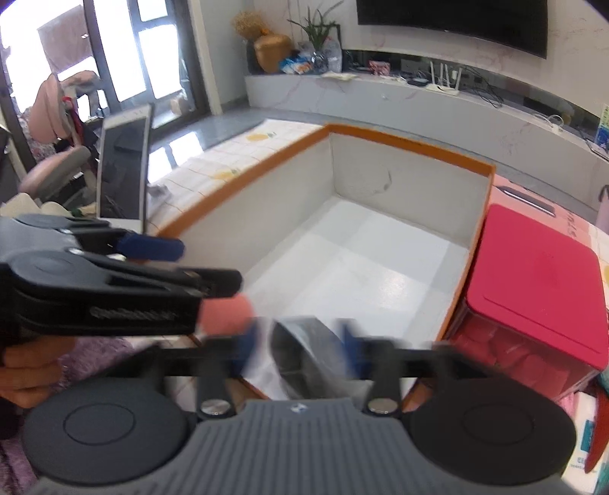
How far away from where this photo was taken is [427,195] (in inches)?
11.82

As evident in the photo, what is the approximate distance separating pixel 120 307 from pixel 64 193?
1818 millimetres

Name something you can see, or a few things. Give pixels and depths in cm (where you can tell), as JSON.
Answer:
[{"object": "grey cloth", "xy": [300, 358]}, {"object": "ball", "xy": [225, 313]}, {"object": "box", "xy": [410, 145], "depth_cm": 27.9}]

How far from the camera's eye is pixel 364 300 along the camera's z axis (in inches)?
10.70

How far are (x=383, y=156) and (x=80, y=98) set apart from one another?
1863 mm

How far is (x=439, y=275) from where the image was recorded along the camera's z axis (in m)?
0.279

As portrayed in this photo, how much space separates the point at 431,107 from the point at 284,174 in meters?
1.479

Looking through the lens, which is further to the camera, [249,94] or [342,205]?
[249,94]

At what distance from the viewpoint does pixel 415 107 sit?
1.389 metres

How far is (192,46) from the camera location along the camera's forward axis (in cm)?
178.3

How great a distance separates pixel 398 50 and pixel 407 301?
72.54 inches

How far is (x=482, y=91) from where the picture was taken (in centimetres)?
120.5

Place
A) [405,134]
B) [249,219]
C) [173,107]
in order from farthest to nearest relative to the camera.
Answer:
[173,107]
[405,134]
[249,219]

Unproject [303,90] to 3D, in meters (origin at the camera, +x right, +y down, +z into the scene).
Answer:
(0.027, -1.199, 1.806)

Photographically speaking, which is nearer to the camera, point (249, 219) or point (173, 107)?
point (249, 219)

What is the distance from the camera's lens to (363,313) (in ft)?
0.858

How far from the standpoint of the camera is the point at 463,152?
131.9 cm

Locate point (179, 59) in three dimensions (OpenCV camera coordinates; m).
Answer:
(-1.058, -1.742, 1.908)
